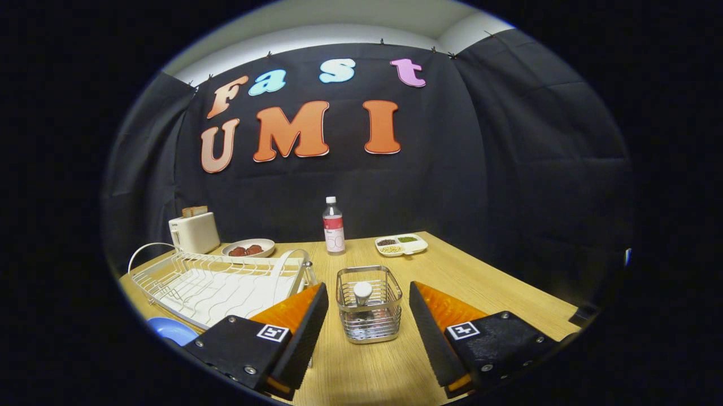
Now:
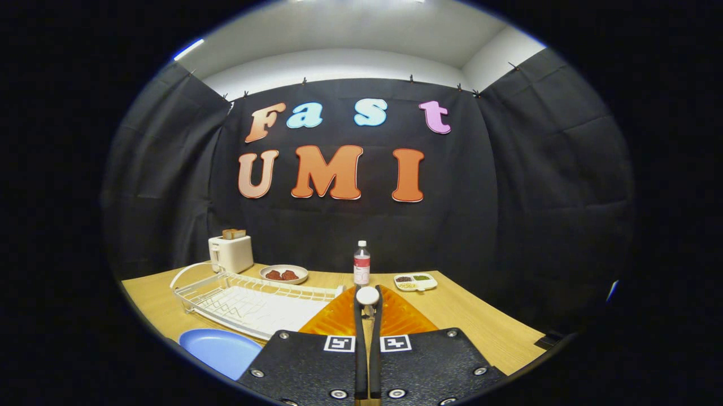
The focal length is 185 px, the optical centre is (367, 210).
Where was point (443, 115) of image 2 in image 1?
[416, 71]
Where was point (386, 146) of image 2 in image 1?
[355, 99]
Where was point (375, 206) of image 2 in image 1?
[346, 161]
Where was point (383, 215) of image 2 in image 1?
[357, 170]
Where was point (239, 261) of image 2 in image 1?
[200, 241]
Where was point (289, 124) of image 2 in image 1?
[251, 92]
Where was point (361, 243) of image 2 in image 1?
[330, 200]
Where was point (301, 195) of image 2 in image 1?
[264, 158]
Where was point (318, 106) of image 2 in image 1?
[282, 72]
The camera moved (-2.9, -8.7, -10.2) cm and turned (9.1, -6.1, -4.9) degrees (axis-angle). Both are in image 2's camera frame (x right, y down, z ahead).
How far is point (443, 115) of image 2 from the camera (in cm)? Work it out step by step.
In image 1: (416, 71)
Lens distortion: too large to triangulate
Depth by eye ~ 89.1 cm
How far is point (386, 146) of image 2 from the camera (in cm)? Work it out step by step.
In image 1: (355, 99)
Lens distortion: too large to triangulate
Depth by eye ~ 88.1 cm
